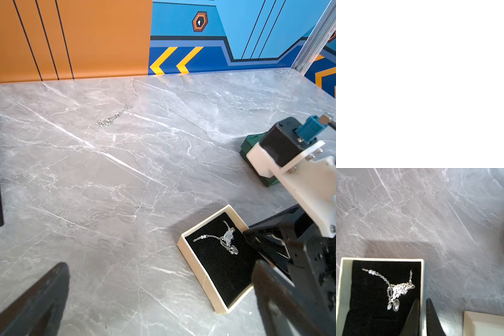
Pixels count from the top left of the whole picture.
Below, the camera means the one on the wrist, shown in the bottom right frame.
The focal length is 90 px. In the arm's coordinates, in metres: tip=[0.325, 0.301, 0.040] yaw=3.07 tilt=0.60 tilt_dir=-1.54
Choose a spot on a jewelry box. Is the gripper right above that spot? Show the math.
Jewelry box: at (344, 284)
Where the gripper would land: (424, 295)
Error right in the image ≈ -0.086 m
Error up in the image ≈ 0.016 m
Image right, in the arm's axes = (cos(yaw), sin(yaw)) = (cos(3.07), sin(3.07)) = (-0.997, 0.072)
Image up, in the arm's axes = (-sin(yaw), cos(yaw)) = (-0.072, -0.997)
Move = error right × image right + error up × image up = -0.086 × (-0.997, 0.072) + 0.016 × (-0.072, -0.997) = (0.085, -0.022) m
Goal = tip + move = (0.325, 0.301) + (0.085, -0.022) = (0.410, 0.279) m
Length of the move = √(0.085² + (-0.022)²) = 0.088 m
Lined up (within 0.02 m)? 0.088 ≥ 0.02, so no
